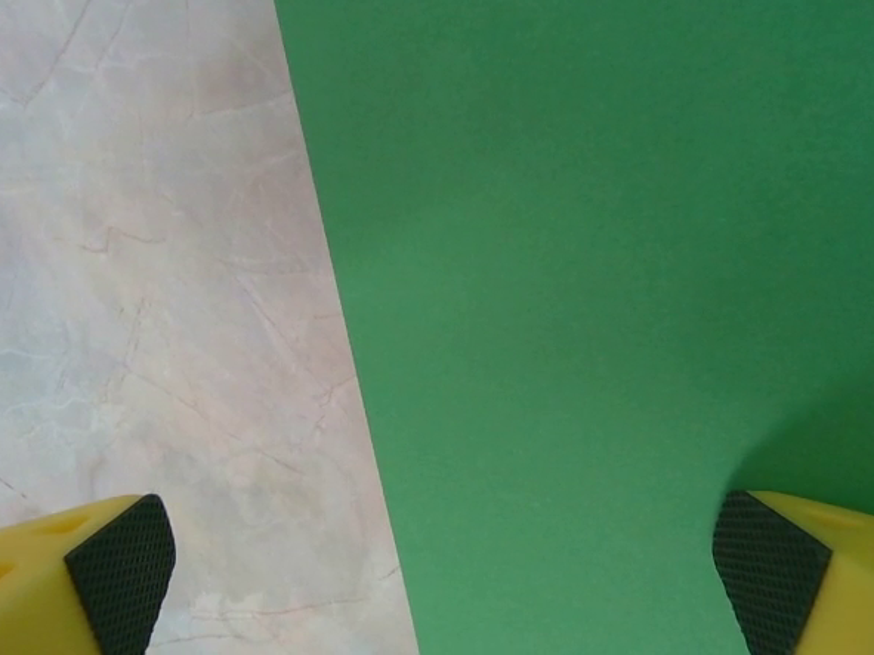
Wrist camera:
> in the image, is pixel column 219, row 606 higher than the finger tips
No.
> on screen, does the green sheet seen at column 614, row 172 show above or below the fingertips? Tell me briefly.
In the 2D image, the green sheet seen at column 614, row 172 is above the fingertips.
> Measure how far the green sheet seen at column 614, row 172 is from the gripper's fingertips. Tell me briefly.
About 6 centimeters straight-line.
